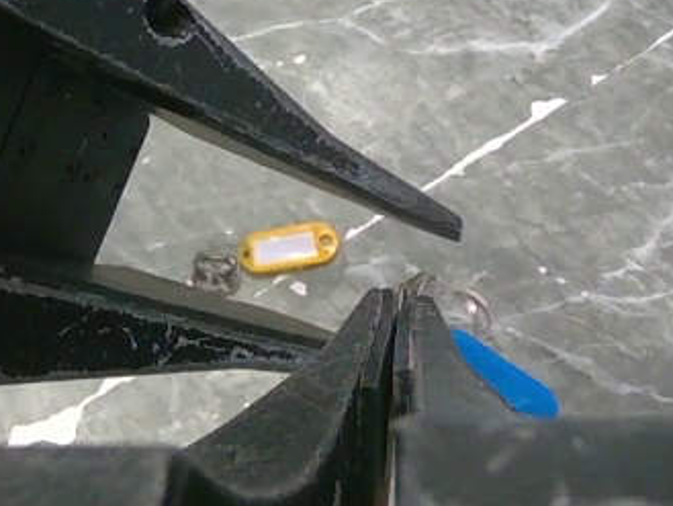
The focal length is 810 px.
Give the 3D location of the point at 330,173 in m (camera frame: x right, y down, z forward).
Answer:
(-0.001, -0.016, 0.161)

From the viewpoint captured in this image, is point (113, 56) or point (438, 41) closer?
point (113, 56)

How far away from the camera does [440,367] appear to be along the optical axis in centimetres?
10.2

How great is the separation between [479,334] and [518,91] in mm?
138

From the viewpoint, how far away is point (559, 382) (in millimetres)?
382

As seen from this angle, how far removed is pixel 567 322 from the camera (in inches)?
15.39

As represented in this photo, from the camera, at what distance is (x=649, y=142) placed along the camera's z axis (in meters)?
0.418

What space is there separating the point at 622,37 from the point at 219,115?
0.359 m

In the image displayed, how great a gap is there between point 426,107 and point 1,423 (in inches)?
10.10

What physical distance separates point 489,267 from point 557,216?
0.046 metres

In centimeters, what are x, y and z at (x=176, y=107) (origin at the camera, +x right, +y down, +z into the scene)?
(-2.8, -2.6, 14.9)

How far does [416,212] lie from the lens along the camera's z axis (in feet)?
0.564

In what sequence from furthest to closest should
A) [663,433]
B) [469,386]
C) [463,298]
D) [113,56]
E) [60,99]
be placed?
[463,298], [60,99], [113,56], [469,386], [663,433]

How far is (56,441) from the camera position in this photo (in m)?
0.385

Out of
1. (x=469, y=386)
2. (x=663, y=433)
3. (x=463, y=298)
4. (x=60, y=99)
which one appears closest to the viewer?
(x=663, y=433)

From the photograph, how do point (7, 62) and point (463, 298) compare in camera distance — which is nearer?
point (7, 62)

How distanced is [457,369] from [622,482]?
69mm

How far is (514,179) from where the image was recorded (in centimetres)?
41.5

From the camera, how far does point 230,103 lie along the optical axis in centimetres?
14.7

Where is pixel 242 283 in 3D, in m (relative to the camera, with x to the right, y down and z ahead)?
(-0.045, 0.015, 0.405)

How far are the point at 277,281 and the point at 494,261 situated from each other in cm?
10.9

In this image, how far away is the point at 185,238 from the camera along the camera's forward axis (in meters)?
0.413
